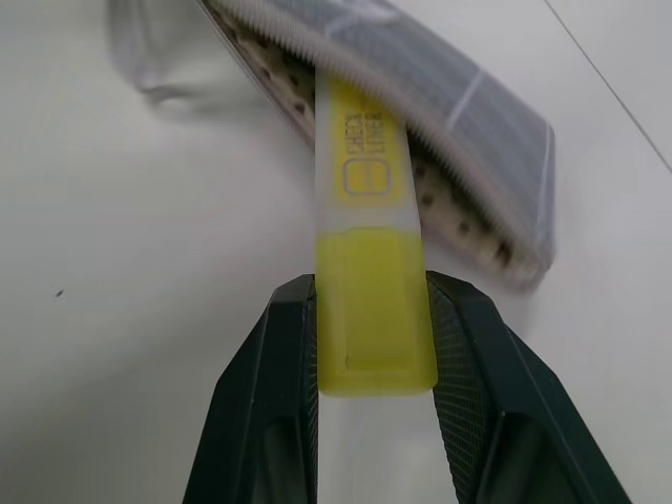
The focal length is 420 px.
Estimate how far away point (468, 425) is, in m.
0.065
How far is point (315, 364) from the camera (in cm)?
7.5
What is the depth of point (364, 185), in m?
0.101
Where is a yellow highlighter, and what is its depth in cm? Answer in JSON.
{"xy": [373, 314], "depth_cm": 8.6}
